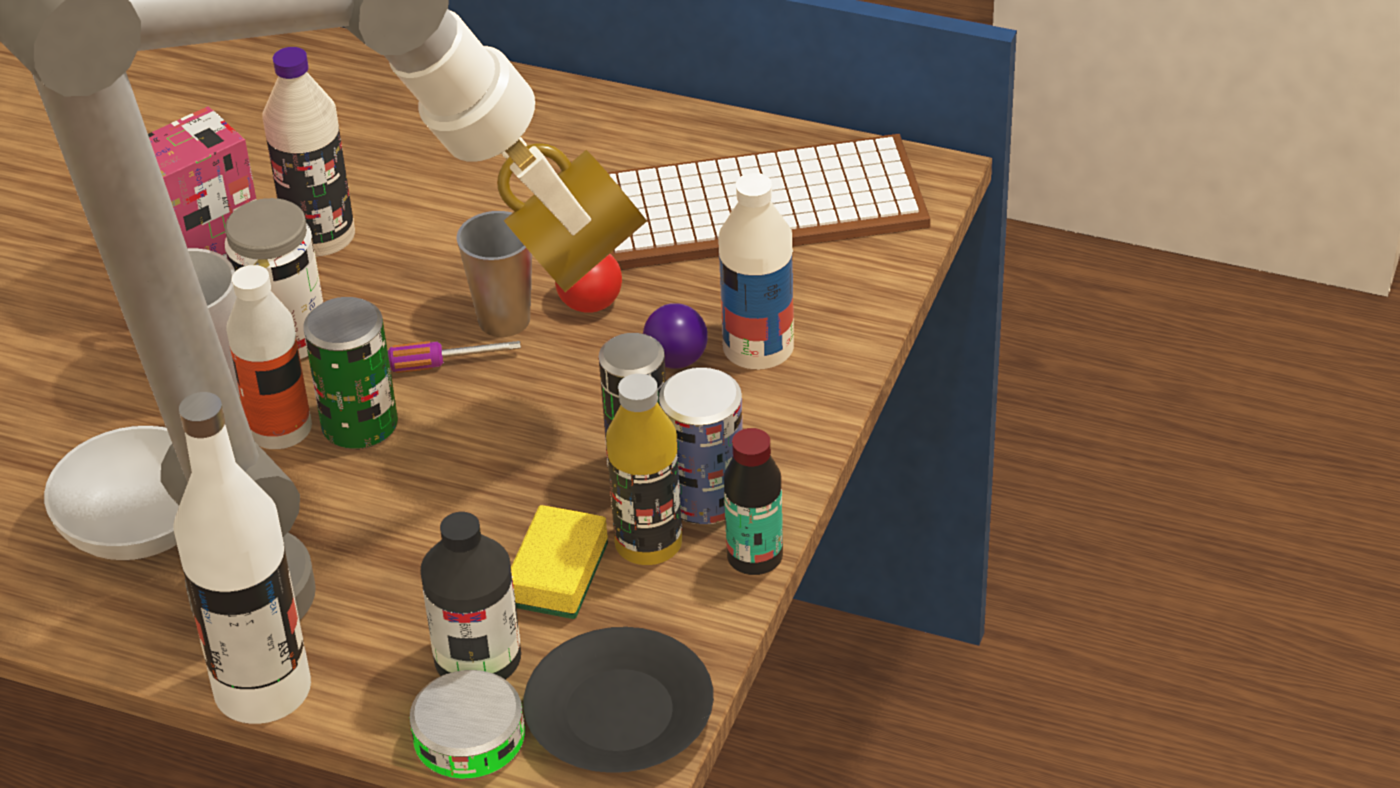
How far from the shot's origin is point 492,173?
2582 mm

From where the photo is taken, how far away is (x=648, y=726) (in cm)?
207.1

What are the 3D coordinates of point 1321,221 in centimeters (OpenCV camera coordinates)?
(78.4, -21.8, 342.0)

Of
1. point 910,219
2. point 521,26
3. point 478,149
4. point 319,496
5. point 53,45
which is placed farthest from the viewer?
point 521,26

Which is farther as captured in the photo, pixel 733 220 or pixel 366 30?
pixel 733 220

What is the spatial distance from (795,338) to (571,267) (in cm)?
31.1

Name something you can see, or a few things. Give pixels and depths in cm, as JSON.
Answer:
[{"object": "can", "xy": [467, 724], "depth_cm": 203.9}]

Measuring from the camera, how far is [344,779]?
9.676ft

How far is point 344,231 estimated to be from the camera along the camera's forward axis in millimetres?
2499

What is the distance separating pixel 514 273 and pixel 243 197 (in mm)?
255

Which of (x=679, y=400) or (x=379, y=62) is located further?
(x=379, y=62)

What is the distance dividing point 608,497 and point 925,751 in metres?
0.820

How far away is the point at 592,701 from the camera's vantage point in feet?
6.861

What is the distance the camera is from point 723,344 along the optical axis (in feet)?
7.809

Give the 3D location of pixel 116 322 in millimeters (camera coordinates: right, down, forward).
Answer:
(-526, -64, 2443)

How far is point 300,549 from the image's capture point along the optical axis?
7.147ft

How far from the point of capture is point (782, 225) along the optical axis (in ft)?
7.511

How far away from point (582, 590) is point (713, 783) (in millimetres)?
815
